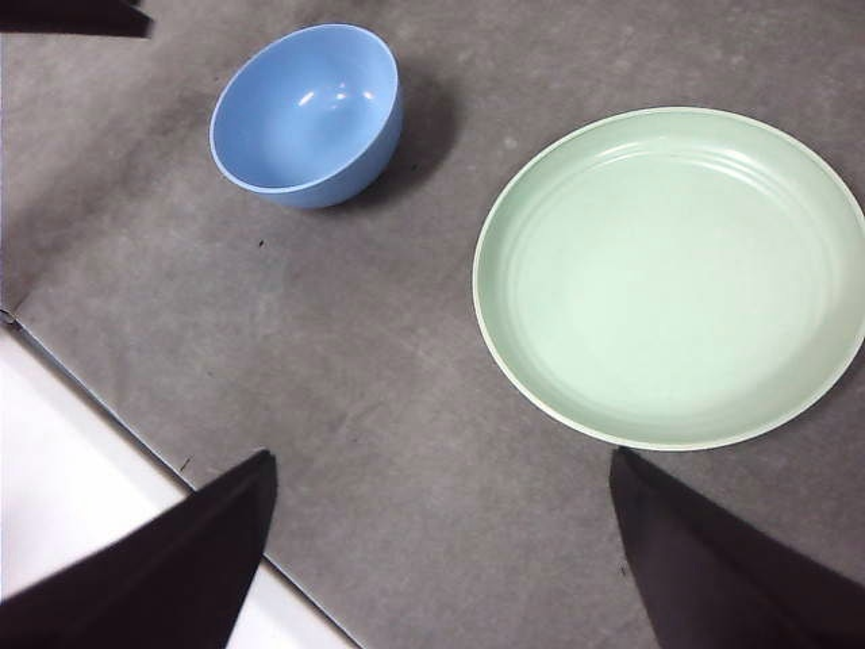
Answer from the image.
1. which direction should the robot hand go, and how much, to face the bowl at pixel [307, 118] straight on
I need it in mm.
left by 100; up by 50
2. how much to nudge the hand left or right for the plate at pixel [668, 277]
I need it in mm.
right by 124
3. How much further along its pointing direction must the tool tip go to reach the level of the plate, in mm? Digits only.
220
4. Forward distance along the gripper's pointing direction, fingertips to the bowl at pixel [307, 118], in mm? Digits only.
372
